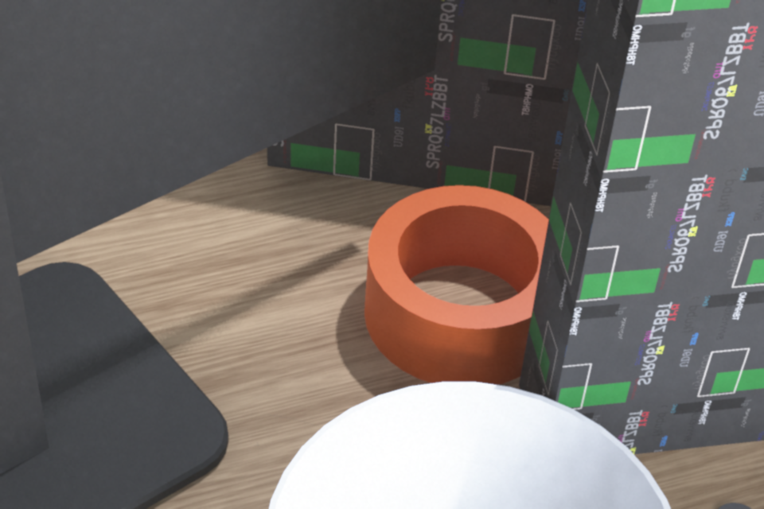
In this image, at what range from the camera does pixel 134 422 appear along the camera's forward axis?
761 mm

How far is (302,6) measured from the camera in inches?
28.05

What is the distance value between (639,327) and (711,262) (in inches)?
1.90

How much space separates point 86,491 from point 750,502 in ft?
1.087

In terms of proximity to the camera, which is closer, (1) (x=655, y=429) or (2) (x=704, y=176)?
(2) (x=704, y=176)

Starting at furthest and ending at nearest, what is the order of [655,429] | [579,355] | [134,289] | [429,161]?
[429,161], [134,289], [655,429], [579,355]

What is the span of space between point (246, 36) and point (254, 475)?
0.722ft

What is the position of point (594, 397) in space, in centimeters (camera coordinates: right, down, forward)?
(10.4, 7.0, 73.4)

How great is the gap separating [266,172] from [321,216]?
51mm

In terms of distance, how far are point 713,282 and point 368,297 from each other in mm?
203

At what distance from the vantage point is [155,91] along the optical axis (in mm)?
684

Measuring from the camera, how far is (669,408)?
2.463 feet

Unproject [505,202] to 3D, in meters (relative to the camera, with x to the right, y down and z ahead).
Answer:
(0.069, -0.029, 0.835)

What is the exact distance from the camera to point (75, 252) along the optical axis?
0.858 meters

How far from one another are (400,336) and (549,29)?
186mm

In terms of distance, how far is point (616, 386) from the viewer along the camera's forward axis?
731 mm

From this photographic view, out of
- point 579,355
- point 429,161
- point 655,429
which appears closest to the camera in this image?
point 579,355

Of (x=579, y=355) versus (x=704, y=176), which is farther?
(x=579, y=355)

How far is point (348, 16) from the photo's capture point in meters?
0.738

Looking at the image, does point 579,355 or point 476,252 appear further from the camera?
point 476,252

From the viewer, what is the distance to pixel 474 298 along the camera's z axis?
2.781 ft

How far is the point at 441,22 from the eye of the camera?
82.1 centimetres

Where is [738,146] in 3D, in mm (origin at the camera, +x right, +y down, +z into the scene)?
(149, -45, 626)
